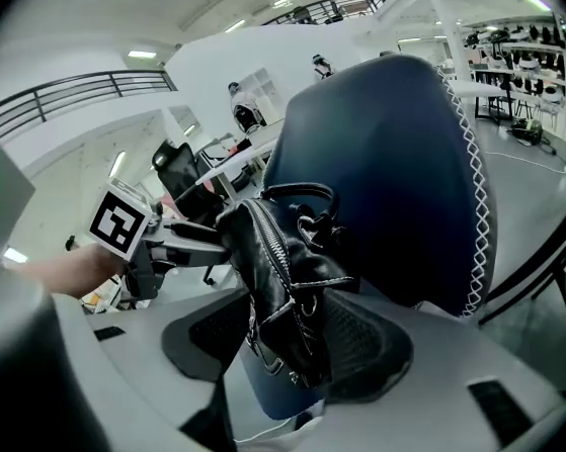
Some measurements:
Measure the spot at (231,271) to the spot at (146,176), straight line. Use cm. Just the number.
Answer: 465.8
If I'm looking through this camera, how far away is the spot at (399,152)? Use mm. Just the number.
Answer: 118
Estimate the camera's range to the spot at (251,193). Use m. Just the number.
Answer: 2.475
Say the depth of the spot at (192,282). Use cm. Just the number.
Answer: 143.1
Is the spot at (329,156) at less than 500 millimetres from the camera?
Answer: yes
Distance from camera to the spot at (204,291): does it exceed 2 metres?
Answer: no
